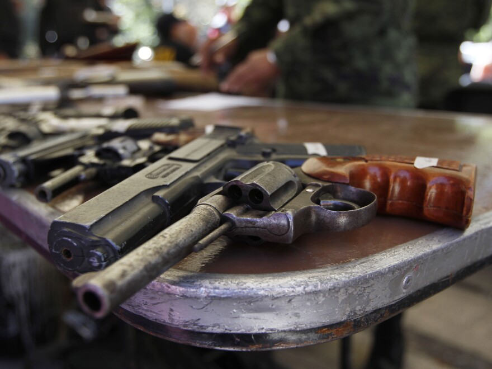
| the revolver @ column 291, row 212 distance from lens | 34.8 cm |
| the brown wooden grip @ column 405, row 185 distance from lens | 40.4 cm |
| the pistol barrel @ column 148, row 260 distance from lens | 30.2 cm |
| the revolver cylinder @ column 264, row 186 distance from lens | 36.0 cm |
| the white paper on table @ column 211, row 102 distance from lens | 106.1 cm |
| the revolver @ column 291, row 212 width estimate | 4.3 cm |
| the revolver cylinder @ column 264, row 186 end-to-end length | 4.3 cm |
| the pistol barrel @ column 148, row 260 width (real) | 1.6 cm |
